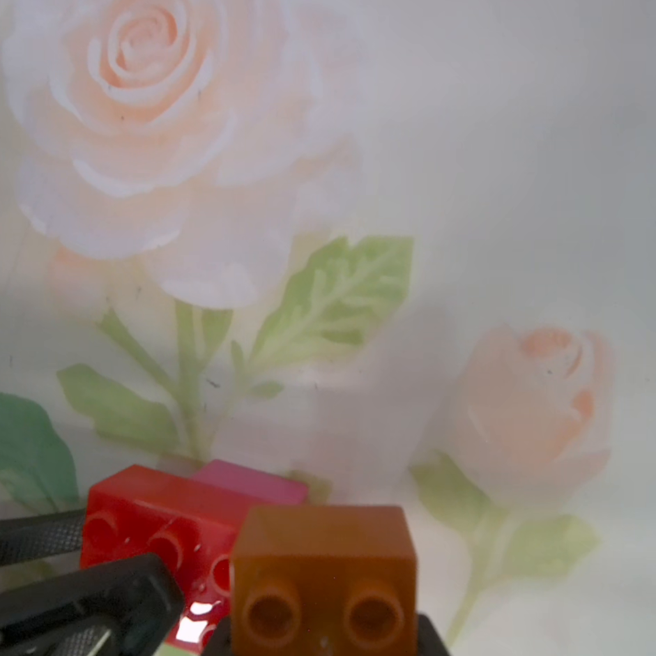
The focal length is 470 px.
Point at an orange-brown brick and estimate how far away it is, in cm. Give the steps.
Position in the image: (322, 562)
Edge pixels: (233, 623), (415, 623)
Size in pixels = 415 − 233 = 182 px
Real size ≈ 3.0 cm
Depth = focal length × real size ÷ size in pixels = 470 × 3.0 ÷ 182 = 7.7 cm
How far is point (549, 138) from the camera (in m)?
0.127
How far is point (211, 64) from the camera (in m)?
0.141
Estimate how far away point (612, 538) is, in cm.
13.2
